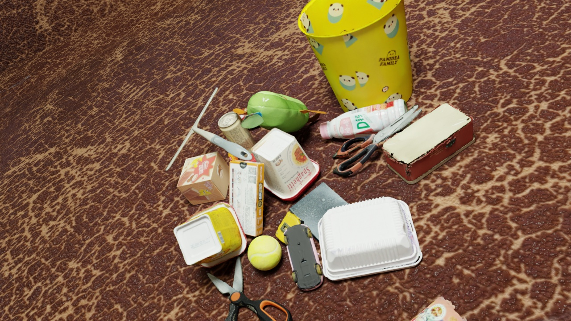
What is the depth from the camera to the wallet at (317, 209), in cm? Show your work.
Edges: (333, 190), (304, 223)
Actual span parallel to the image plane ≈ 9.0 cm
Apparent span = √((333 − 304)² + (223 − 190)²) = 44 px
Focal length ≈ 410 px
Depth = focal length × actual span ÷ apparent span = 410 × 9.0 ÷ 44 = 83.9 cm
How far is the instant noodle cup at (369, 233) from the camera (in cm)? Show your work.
Edges: (320, 247), (415, 229)
Actual span parallel to the image plane ≈ 17.2 cm
Apparent span = √((415 − 320)² + (247 − 229)²) = 97 px
Depth = focal length × actual span ÷ apparent span = 410 × 17.2 ÷ 97 = 72.7 cm
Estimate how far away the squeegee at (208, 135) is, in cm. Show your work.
Edges: (170, 161), (255, 160)
Actual span parallel to the image plane ≈ 19.7 cm
Apparent span = √((255 − 170)² + (161 − 160)²) = 85 px
Depth = focal length × actual span ÷ apparent span = 410 × 19.7 ÷ 85 = 95.0 cm
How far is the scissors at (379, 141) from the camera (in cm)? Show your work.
Edges: (338, 175), (419, 108)
Actual span parallel to the image plane ≈ 22.4 cm
Apparent span = √((419 − 338)² + (175 − 108)²) = 105 px
Depth = focal length × actual span ÷ apparent span = 410 × 22.4 ÷ 105 = 87.5 cm
